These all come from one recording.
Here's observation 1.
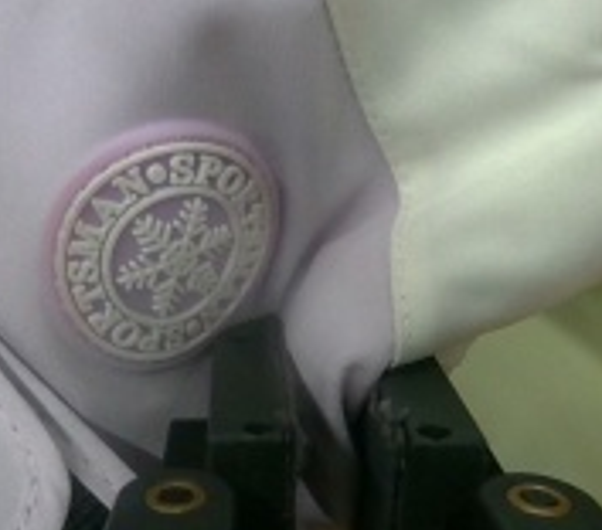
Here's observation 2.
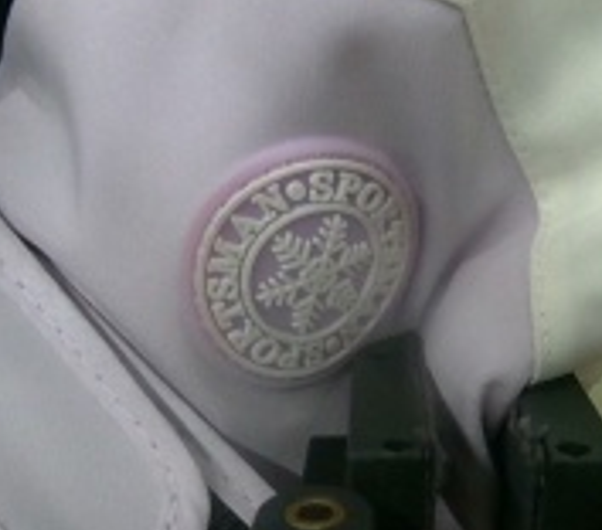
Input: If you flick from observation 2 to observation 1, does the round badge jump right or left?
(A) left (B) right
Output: A
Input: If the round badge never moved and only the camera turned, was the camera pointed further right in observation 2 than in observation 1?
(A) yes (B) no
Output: B
